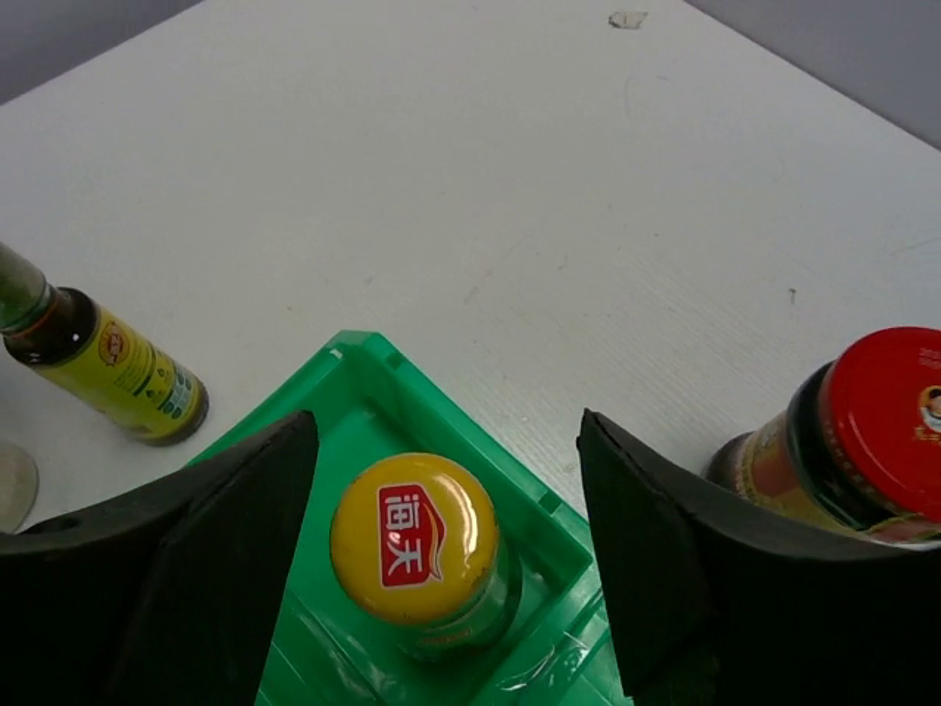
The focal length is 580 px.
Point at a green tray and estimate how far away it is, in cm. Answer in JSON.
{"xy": [374, 405], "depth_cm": 31.9}
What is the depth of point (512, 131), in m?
0.41
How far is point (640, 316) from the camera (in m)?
0.34
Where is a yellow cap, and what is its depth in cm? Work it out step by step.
Pixel: (413, 530)
Edge pixels: (353, 598), (474, 477)
Size in the image = sqrt((474 - 353)^2 + (598 - 477)^2) = 171 px
Physical size ≈ 3.3 cm
Distance from the camera = focal length * physical size / size in the image = 580 * 3.3 / 171 = 11.2 cm
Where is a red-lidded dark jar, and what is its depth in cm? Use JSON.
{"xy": [847, 464], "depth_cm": 17.7}
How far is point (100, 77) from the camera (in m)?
0.45
